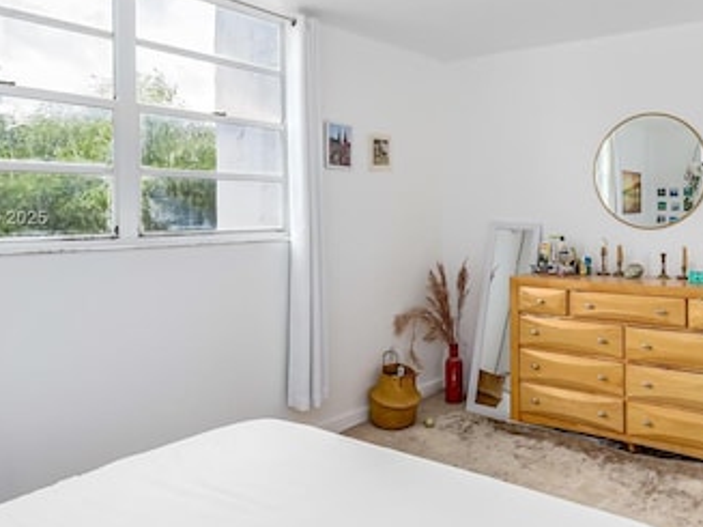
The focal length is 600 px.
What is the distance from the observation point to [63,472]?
2.90 m

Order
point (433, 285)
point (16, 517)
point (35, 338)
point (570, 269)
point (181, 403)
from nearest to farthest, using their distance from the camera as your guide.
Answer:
point (16, 517)
point (35, 338)
point (181, 403)
point (570, 269)
point (433, 285)

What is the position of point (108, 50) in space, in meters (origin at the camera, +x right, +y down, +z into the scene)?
(-1.12, -1.02, 3.05)

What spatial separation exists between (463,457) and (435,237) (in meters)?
1.86

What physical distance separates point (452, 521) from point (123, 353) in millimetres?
2040

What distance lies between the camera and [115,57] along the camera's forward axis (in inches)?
120

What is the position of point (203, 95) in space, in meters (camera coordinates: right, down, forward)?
(-0.77, -0.92, 3.41)

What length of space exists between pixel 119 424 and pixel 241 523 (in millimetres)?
1659

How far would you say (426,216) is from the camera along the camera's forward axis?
470cm

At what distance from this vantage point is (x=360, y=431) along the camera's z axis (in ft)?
13.2

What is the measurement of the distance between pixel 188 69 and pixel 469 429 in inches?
107

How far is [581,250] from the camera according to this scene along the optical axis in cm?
404

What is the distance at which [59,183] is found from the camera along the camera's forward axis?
9.61 feet

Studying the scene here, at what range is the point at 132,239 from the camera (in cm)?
311

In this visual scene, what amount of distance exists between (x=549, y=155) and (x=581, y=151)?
251 millimetres

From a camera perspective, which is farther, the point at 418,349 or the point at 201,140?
the point at 418,349

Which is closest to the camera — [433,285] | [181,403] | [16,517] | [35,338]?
[16,517]

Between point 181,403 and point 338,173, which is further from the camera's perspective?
point 338,173

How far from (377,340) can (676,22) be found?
9.55 feet

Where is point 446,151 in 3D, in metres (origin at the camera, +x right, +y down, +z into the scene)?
(0.79, -0.91, 4.77)

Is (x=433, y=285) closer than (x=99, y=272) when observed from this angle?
No

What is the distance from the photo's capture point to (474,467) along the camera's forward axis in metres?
3.35

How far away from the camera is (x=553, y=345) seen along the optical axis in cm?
369
